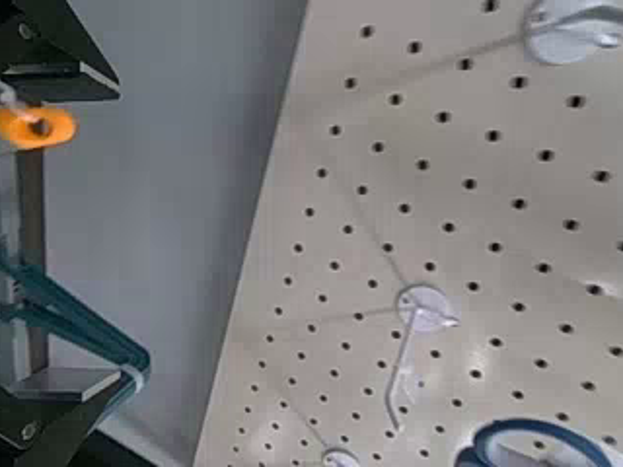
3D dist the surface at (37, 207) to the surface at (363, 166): 383 mm.
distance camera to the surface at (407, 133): 247 mm.
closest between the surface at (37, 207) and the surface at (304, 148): The surface at (304, 148).
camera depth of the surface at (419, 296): 275 mm.
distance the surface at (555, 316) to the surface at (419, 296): 80 mm.
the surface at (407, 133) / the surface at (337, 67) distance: 57 mm.
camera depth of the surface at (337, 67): 251 mm.
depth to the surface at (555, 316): 248 mm.
